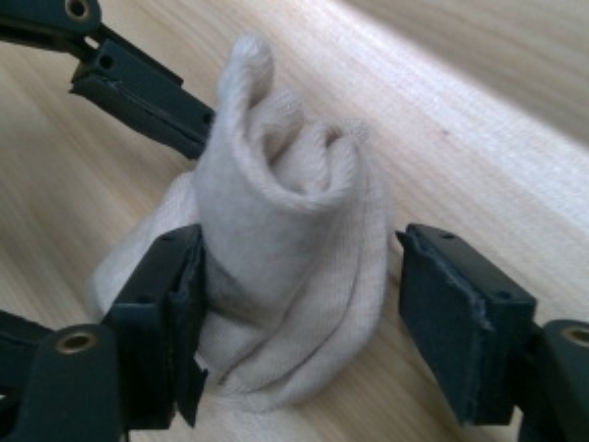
Is the camera more than 0.035 m away from the cloth at 290,249? Answer: yes
The point at 314,396 — depth in metres? Just the number. Answer: 0.109
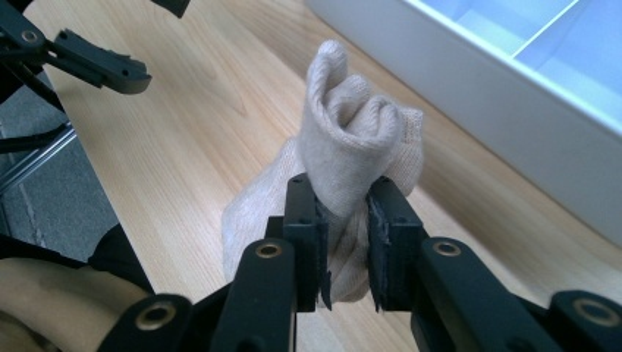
Is the camera more than 0.3 m away from the point at 427,144? Answer: no
The beige sock at 352,140 — depth in metres? Just the number. Answer: 0.079
